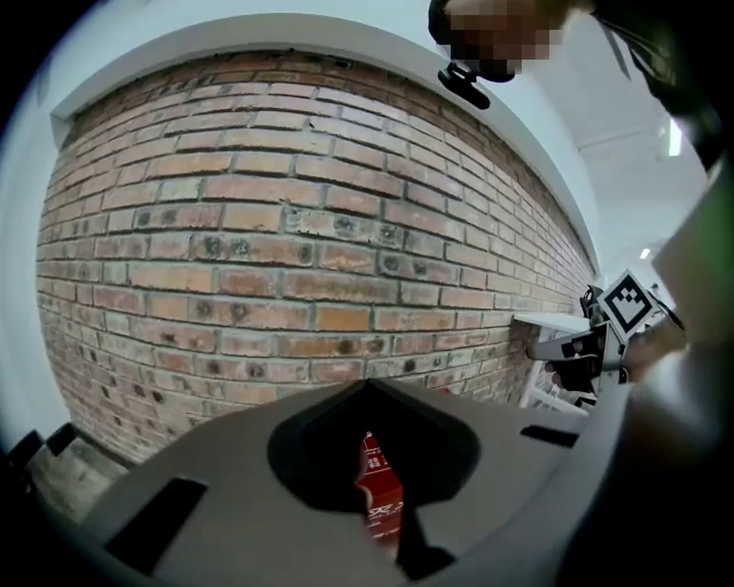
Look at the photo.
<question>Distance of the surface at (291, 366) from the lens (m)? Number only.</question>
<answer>0.305</answer>
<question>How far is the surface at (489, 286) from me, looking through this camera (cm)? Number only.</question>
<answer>46.4</answer>
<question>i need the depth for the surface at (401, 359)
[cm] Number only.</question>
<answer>38.3</answer>
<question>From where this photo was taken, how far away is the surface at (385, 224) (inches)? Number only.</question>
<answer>13.4</answer>
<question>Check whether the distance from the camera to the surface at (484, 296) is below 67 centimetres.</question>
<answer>yes</answer>
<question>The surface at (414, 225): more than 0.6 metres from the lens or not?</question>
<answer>no</answer>
